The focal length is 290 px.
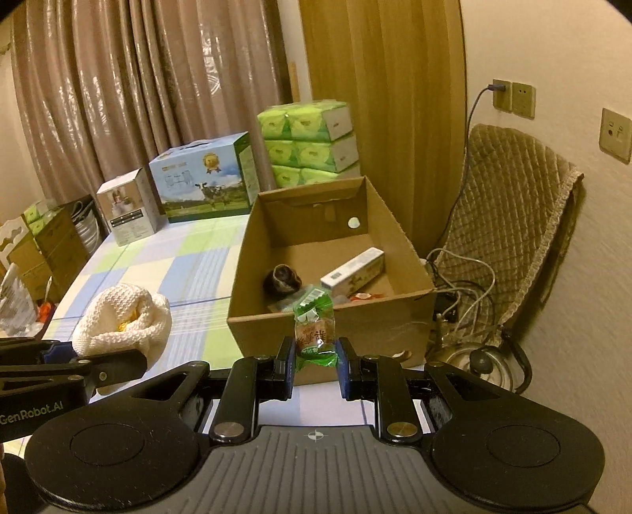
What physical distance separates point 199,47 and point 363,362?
5.743 ft

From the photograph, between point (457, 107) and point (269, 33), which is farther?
point (269, 33)

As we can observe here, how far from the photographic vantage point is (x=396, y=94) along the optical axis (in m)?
0.743

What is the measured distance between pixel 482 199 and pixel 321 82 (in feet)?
1.869

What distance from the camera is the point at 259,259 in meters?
0.491

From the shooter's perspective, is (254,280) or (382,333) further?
(254,280)

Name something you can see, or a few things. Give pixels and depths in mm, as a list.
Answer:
- long white carton [354, 268]: 464 mm
- quilted chair [510, 233]: 647 mm
- small green-topped snack packet [315, 328]: 146 mm

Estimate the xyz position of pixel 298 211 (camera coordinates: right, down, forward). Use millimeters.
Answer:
(-32, -124, 579)

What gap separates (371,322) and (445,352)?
354 millimetres

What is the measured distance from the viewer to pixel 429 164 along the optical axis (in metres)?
0.896

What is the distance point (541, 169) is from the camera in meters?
0.493

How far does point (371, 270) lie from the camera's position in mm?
489

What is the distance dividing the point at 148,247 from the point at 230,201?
26.7 centimetres

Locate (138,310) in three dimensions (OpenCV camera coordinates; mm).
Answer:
(-116, 24, 170)

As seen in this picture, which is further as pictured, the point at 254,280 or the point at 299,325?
the point at 254,280

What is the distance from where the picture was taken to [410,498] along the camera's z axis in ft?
0.124

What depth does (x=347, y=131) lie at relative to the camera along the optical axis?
676 mm

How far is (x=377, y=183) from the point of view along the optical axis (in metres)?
0.907
